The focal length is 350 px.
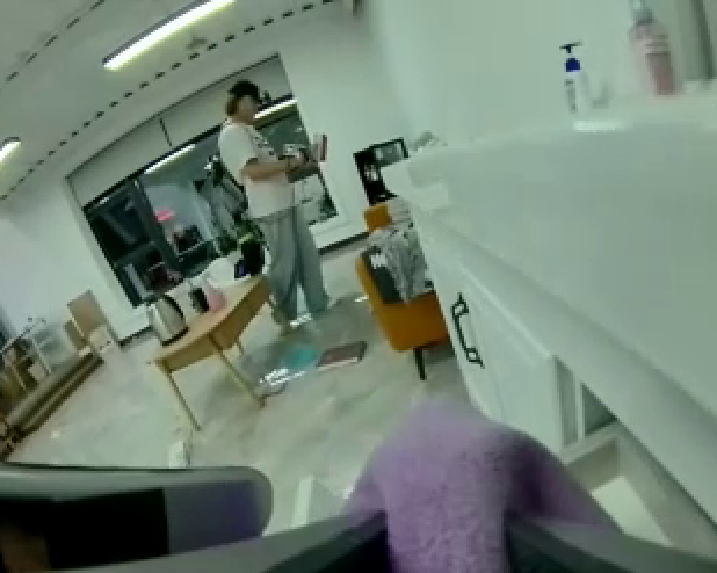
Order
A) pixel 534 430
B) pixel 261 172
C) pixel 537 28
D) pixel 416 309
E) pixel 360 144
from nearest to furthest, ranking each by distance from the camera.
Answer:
pixel 534 430 → pixel 537 28 → pixel 416 309 → pixel 261 172 → pixel 360 144

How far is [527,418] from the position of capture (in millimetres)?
336

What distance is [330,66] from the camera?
3808 mm

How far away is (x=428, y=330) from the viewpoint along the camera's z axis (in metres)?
1.231

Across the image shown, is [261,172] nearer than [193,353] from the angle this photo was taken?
No

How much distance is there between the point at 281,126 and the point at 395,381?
3.690 m

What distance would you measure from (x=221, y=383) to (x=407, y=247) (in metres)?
1.598

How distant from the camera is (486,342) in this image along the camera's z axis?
43.0cm

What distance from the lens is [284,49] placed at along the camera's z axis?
3789mm

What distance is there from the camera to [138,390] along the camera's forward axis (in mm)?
2854

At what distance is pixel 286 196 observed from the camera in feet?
7.460

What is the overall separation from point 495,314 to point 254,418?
1544 mm

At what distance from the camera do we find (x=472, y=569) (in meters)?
0.064

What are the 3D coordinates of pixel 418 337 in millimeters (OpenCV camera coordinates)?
(214, 183, 1248)

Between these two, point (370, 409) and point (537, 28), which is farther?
point (370, 409)

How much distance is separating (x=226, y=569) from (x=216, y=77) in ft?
16.065

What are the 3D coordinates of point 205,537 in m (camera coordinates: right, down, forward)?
(-0.049, 0.070, 0.089)

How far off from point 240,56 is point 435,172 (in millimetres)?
4684

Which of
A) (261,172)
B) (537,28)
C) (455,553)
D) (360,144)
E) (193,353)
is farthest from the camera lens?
(360,144)

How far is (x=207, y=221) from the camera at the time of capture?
4.493 metres

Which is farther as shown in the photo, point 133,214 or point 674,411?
point 133,214

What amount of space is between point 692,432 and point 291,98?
459.6 cm

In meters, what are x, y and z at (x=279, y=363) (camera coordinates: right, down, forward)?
(-0.468, 0.435, 2.059)
